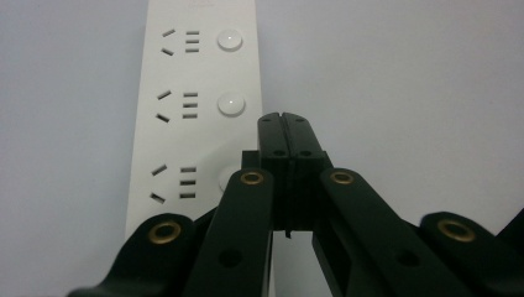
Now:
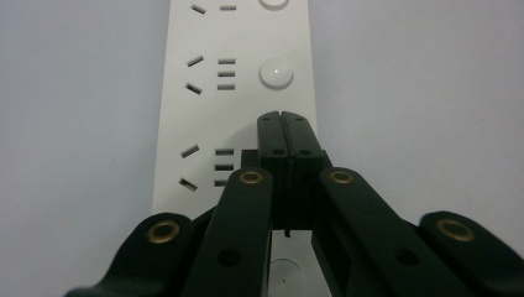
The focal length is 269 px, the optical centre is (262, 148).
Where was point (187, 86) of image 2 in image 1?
[157, 115]
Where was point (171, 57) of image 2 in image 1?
[143, 92]
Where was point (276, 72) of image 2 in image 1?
[231, 103]
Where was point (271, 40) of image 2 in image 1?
[227, 76]
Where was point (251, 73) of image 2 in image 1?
[211, 104]
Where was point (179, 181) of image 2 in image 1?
[150, 195]
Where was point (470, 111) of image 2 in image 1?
[396, 130]
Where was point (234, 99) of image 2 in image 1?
[196, 126]
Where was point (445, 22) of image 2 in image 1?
[375, 58]
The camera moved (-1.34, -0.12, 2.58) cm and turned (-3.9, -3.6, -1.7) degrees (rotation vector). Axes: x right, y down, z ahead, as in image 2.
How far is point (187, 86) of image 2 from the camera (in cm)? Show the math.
In image 1: (157, 115)
Lens distortion: small
Corrected for the turn = (157, 115) rotated by (3.9, 3.6, 1.7) degrees = (176, 94)
Parallax in x = 176 − 187 = -11 px
Pixels from centre = 176 − 262 = -86 px
Depth = (focal length × move right − pixels from centre × move ahead) ÷ parallax = (269 × (-1.34) − (-86) × 2.58) ÷ (-11) = (-360.46 − (-221.88)) ÷ (-11) = -138.58 ÷ (-11) = 12.6 cm
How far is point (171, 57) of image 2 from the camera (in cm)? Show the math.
In image 1: (143, 92)
Lens distortion: small
Corrected for the turn = (143, 92) rotated by (3.9, 3.6, 1.7) degrees = (163, 71)
Parallax in y = 71 − 57 = 14 px
Pixels from centre = 71 − 148 = -77 px
Depth = (focal length × move down − pixels from centre × move ahead) ÷ parallax = (269 × (-0.12) − (-77) × 2.58) ÷ 14 = (-32.28 − (-198.66)) ÷ 14 = 166.38 ÷ 14 = 11.9 cm
